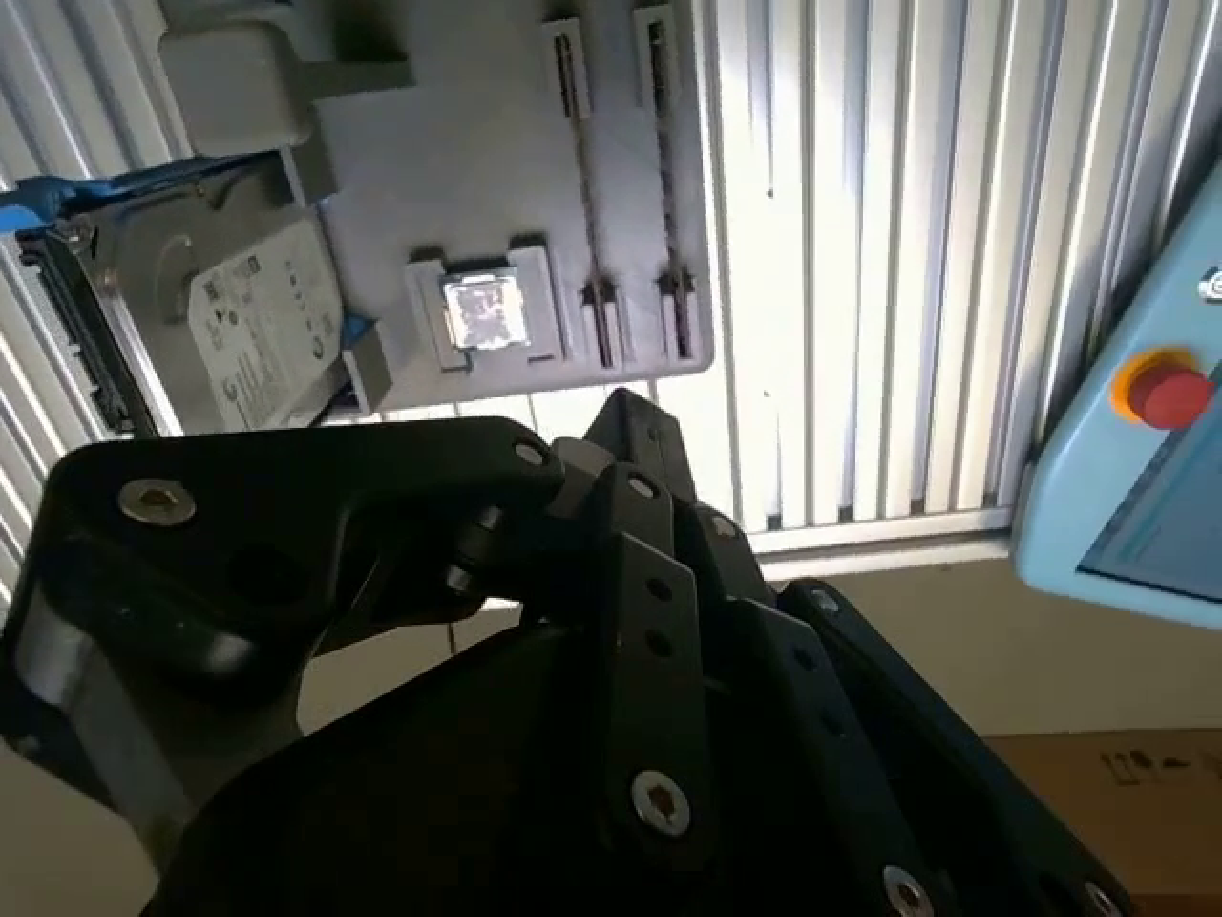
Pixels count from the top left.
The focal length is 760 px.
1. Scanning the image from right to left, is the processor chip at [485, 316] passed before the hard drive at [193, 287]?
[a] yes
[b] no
a
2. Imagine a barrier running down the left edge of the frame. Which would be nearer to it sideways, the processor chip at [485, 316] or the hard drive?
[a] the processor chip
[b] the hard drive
b
